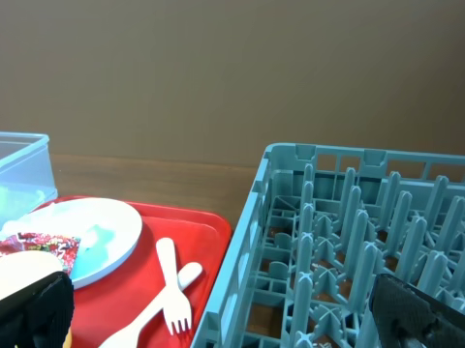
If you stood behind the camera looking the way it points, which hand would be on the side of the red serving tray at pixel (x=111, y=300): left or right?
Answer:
Left
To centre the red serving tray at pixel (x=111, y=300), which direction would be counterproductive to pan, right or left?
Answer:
Right
